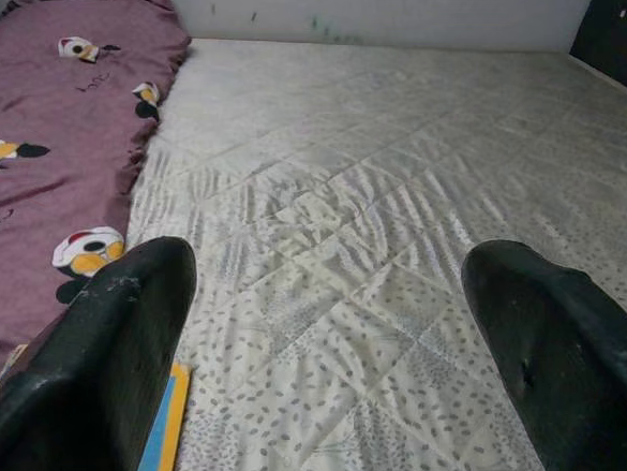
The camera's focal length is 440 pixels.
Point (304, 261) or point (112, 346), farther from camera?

Point (304, 261)

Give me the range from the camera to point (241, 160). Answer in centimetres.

Roughly 76.5 cm

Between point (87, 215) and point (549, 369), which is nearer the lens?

Point (549, 369)

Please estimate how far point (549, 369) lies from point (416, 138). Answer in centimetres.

Roughly 84.9 cm

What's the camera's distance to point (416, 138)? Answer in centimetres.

Roughly 87.4 cm

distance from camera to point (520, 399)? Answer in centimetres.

Roughly 8.1 cm

